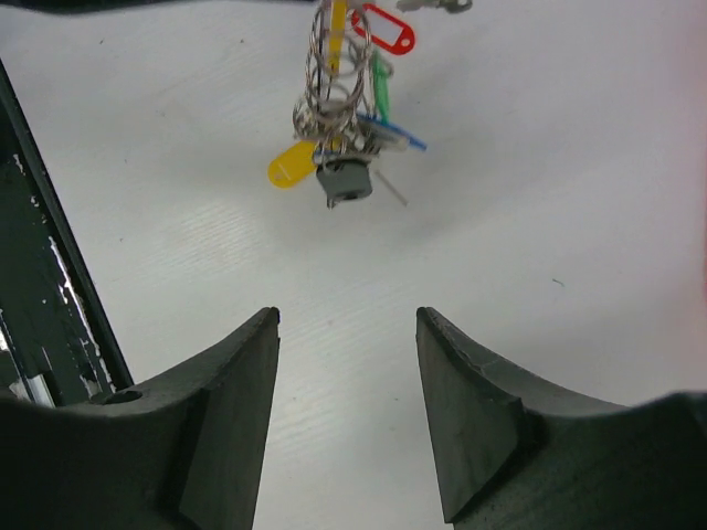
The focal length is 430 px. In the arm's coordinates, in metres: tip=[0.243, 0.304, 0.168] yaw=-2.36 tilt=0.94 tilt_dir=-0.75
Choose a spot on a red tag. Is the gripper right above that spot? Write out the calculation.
Red tag: at (391, 33)
Going straight down, the gripper lands at: (360, 302)
Gap right in the image ≈ 0.022 m
Gap up in the image ≈ 0.188 m
Image right, in the arm's axes = (cos(yaw), sin(yaw)) = (cos(-2.36), sin(-2.36)) = (-0.710, -0.704)
Image up, in the arm's axes = (-sin(yaw), cos(yaw)) = (0.704, -0.710)
Move = gap right × image right + gap up × image up = 0.022 × (-0.710, -0.704) + 0.188 × (0.704, -0.710) = (0.117, -0.149) m
New position = tip + move = (0.243, 0.304) + (0.117, -0.149) = (0.360, 0.155) m
Length of the move = √(0.117² + (-0.149)²) = 0.189 m
Lined up (within 0.02 m)? 0.189 ≥ 0.02, so no
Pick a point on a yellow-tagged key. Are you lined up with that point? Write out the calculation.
Yellow-tagged key: at (293, 166)
Going straight down, the gripper lands at: (360, 302)
Gap right in the image ≈ -0.048 m
Gap up in the image ≈ 0.095 m
Image right, in the arm's axes = (cos(yaw), sin(yaw)) = (cos(-2.36), sin(-2.36)) = (-0.710, -0.704)
Image up, in the arm's axes = (-sin(yaw), cos(yaw)) = (0.704, -0.710)
Move = gap right × image right + gap up × image up = -0.048 × (-0.710, -0.704) + 0.095 × (0.704, -0.710) = (0.101, -0.034) m
New position = tip + move = (0.243, 0.304) + (0.101, -0.034) = (0.344, 0.270) m
Length of the move = √(0.101² + (-0.034)²) = 0.107 m
Lined up (within 0.02 m)? 0.107 ≥ 0.02, so no
